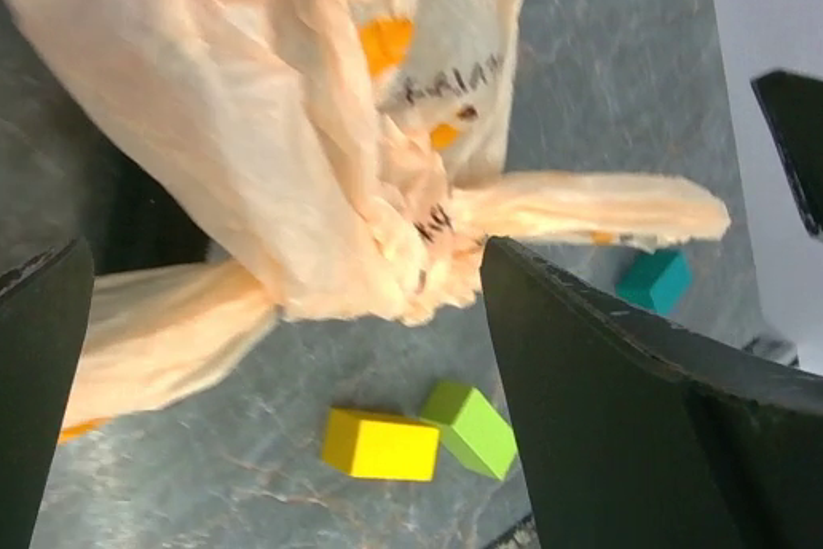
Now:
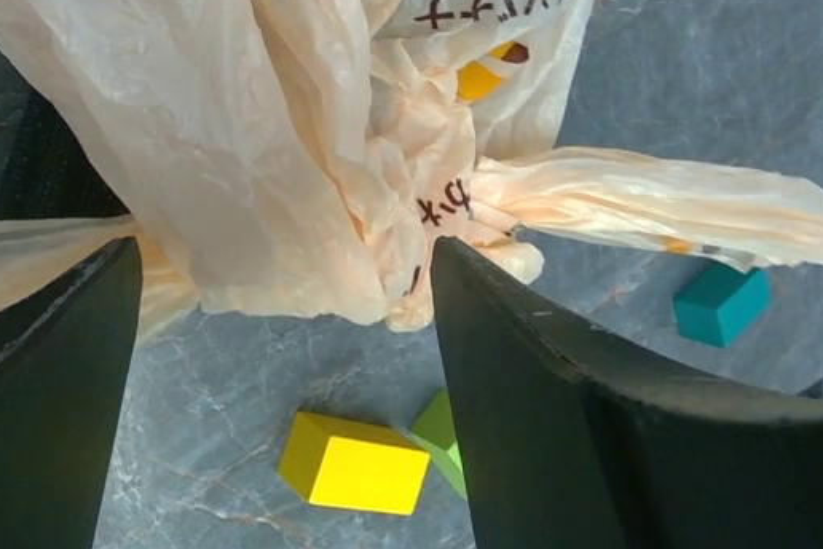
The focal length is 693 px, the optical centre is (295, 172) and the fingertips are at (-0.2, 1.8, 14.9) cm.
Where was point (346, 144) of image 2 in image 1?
[371, 190]
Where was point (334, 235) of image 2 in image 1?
[365, 253]
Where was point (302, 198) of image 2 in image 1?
[344, 230]
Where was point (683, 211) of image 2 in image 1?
[600, 211]
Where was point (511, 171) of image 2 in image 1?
[474, 196]
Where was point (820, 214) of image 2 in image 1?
[695, 201]
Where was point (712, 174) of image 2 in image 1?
[616, 181]
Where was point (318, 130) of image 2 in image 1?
[348, 182]
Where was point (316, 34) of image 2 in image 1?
[346, 122]
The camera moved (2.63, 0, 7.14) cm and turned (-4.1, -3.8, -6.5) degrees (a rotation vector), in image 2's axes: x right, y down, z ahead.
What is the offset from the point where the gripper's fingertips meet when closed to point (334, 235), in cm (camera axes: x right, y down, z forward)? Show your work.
Same point in image 1: (365, 253)
Lens distortion: small
With the camera's turn undone = (365, 253) rotated by (4.1, 3.8, 6.5) degrees = (404, 214)
Disparity in x = 404 - 334 = 70 px
Pixels from centre = 404 - 295 = 109 px
Depth = (focal length * move right - pixels from centre * move ahead) / disparity = (693 * 2.63 - 109 * 7.14) / 70 = (1822.59 - 778.26) / 70 = 1044.33 / 70 = 14.9 cm
Right of the camera = (x - centre x) * depth / focal length = (334 - 295) * 14.9 / 693 = 0.8 cm
Down from the camera = (y - centre y) * depth / focal length = (235 - 172) * 14.9 / 693 = 1.4 cm
From the fingertips = (right, down, depth) - fingertips = (0.8, 1.4, 14.9) - (-0.2, 1.8, 14.9) = (1.0, -0.4, 0.0) cm
Would closing now pinch that exact spot? yes
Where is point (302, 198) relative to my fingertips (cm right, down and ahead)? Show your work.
Same point in image 1: (344, 230)
Lens distortion: small
With the camera's turn undone = (344, 230) rotated by (4.1, 3.8, 6.5) degrees = (386, 188)
Disparity in x = 386 - 302 = 84 px
Pixels from centre = 386 - 295 = 91 px
Depth = (focal length * move right - pixels from centre * move ahead) / disparity = (693 * 2.63 - 91 * 7.14) / 84 = (1822.59 - 649.74) / 84 = 1172.85 / 84 = 14.0 cm
Right of the camera = (x - centre x) * depth / focal length = (302 - 295) * 14.0 / 693 = 0.1 cm
Down from the camera = (y - centre y) * depth / focal length = (198 - 172) * 14.0 / 693 = 0.5 cm
From the fingertips = (right, down, depth) - fingertips = (0.1, 0.5, 14.0) - (-0.2, 1.8, 14.9) = (0.3, -1.3, -0.9) cm
Would closing now pinch that exact spot? maybe
